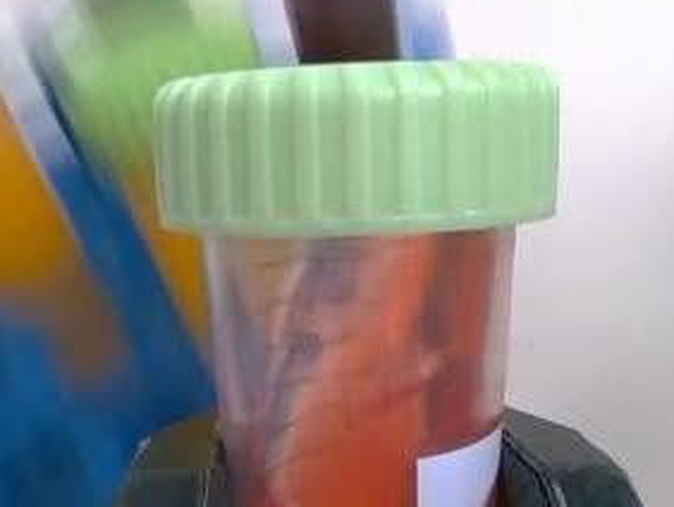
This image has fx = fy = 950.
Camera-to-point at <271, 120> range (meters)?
Roughly 0.072 m
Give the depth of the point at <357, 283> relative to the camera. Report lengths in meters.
Roughly 0.073 m
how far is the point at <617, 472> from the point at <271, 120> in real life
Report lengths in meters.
Roughly 0.039 m
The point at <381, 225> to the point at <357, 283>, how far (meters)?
Roughly 0.005 m
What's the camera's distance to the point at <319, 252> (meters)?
Roughly 0.073 m
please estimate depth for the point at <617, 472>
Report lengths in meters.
Roughly 0.077 m
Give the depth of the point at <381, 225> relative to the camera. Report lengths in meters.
Roughly 0.072 m
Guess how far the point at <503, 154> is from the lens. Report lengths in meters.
Roughly 0.074 m
